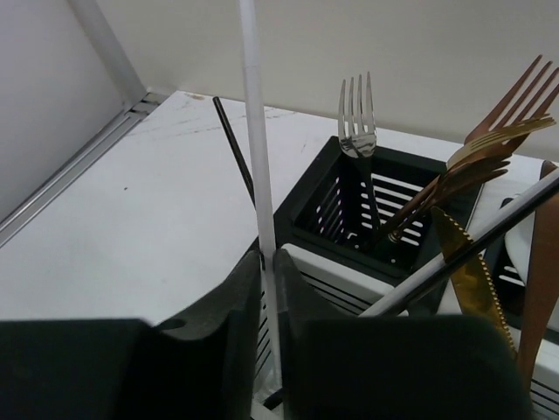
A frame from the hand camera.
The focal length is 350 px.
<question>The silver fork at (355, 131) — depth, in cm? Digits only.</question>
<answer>24.6</answer>
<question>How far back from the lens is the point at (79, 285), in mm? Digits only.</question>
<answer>382</answer>
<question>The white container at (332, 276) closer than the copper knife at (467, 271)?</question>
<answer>Nope</answer>
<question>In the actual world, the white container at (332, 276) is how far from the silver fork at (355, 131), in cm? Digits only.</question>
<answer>11.1</answer>
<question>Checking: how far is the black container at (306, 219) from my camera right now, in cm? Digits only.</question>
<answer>22.8</answer>
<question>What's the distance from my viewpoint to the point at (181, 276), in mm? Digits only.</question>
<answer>363</answer>
